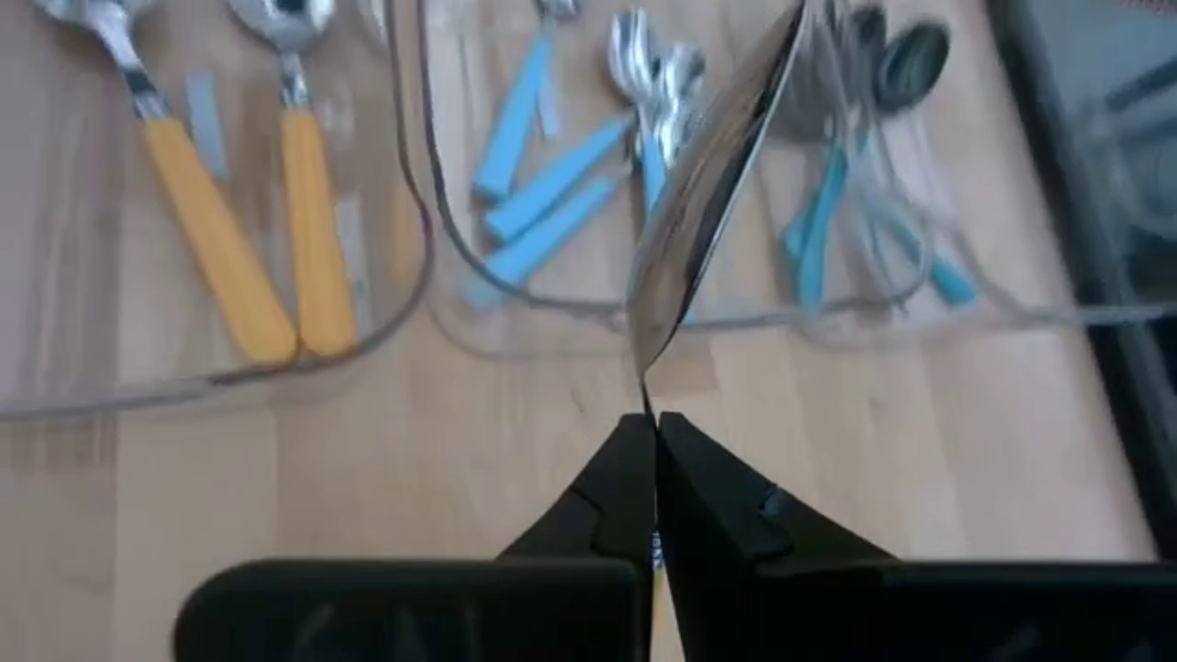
Question: From this vantage point, how far off is the silver spoon located at (320, 284)?
(A) 21.9 cm
(B) 42.9 cm
(C) 11.1 cm
(D) 5.7 cm
Answer: A

Question: Can u tell how long the orange handle located at (263, 333) is
(A) 10.0 cm
(B) 20.1 cm
Answer: A

Question: Estimate the camera's range to the orange handle located at (263, 333).
(A) 12.9 cm
(B) 20.6 cm
Answer: B

Question: The silver spoon located at (320, 284) to the orange handle located at (263, 333), how far?
(A) 2.6 cm
(B) 4.1 cm
Answer: A

